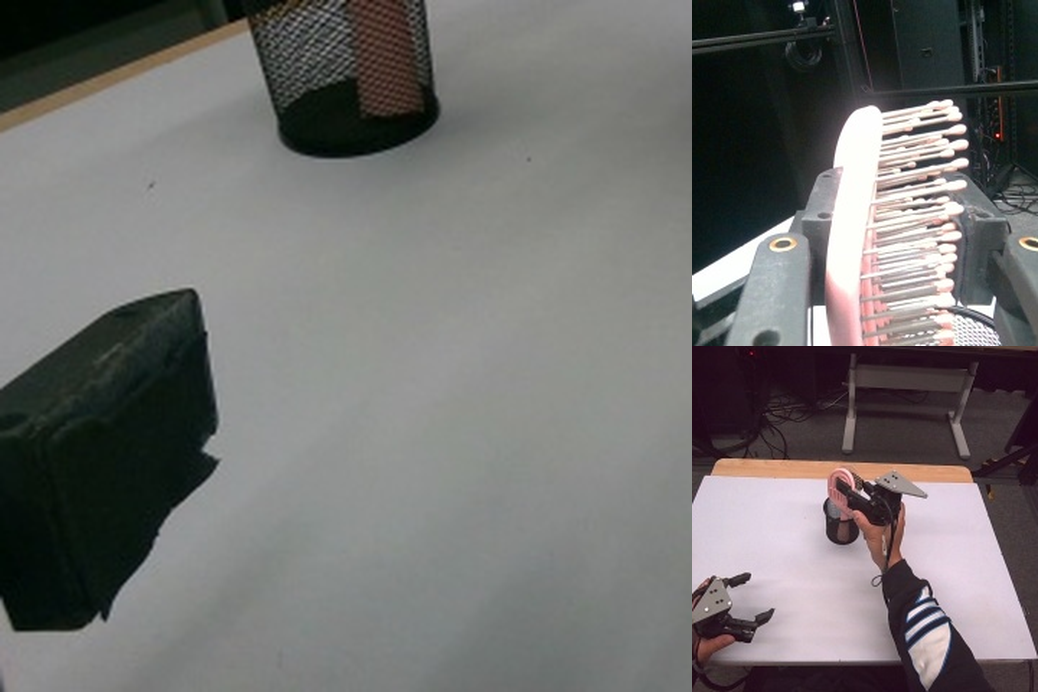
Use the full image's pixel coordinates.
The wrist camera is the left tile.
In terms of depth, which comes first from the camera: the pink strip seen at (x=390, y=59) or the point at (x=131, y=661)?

The point at (x=131, y=661).

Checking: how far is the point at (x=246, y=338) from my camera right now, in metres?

Approx. 0.219 m.

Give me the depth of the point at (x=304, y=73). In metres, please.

Approx. 0.297 m.

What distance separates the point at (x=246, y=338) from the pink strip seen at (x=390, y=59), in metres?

Approx. 0.163 m.

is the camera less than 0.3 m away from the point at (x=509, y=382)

Yes.

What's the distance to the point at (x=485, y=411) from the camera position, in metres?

Approx. 0.174 m.

